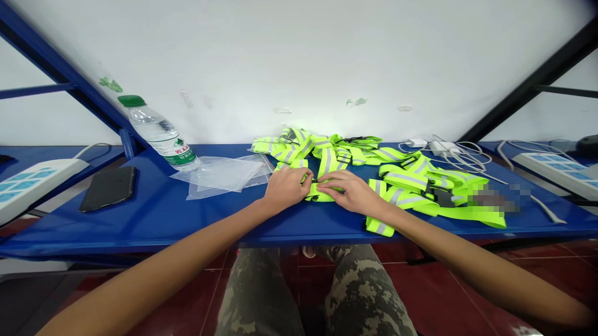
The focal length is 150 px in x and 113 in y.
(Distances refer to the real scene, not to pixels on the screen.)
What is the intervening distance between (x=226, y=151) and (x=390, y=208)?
53.0 cm

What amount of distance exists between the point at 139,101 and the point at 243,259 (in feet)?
1.84

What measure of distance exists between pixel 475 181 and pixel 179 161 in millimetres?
695

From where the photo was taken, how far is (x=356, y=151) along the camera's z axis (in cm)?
46.1

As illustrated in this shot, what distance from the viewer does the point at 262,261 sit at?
0.44 m

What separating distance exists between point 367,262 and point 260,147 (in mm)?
531

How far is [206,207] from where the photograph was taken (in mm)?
632

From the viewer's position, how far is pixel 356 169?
1.422 ft

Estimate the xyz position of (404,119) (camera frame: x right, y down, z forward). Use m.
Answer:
(0.363, -0.222, 0.515)

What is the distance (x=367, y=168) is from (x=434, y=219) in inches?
7.89

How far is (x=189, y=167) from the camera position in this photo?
394 millimetres

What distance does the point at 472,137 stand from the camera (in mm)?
539

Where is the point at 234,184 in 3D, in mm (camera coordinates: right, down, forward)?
(-143, 50, 333)

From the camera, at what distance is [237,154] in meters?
0.54

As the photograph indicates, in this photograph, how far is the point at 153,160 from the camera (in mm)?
559

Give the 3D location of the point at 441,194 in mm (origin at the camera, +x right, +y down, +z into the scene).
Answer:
(291, 73, 308)

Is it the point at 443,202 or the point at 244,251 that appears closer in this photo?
the point at 443,202

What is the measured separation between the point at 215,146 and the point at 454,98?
831 mm

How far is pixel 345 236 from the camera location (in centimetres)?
28.0
